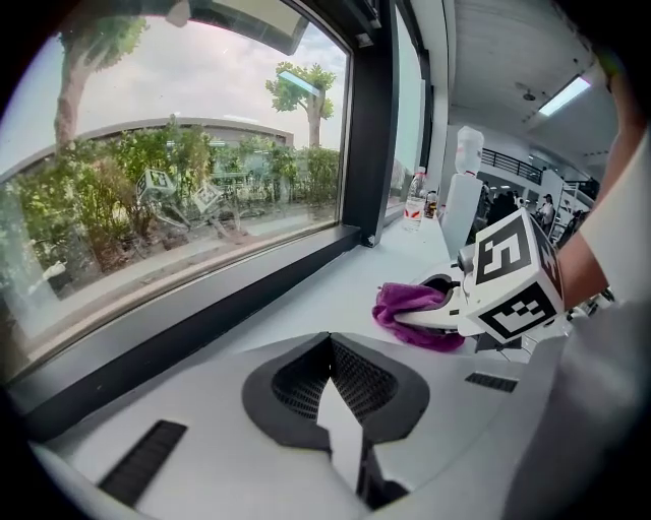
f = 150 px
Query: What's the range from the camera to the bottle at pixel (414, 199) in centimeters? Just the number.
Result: 62.2
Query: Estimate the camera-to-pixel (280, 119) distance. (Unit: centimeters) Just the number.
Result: 22.5
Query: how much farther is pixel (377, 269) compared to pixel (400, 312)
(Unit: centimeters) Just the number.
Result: 15.7
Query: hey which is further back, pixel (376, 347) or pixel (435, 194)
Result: pixel (435, 194)
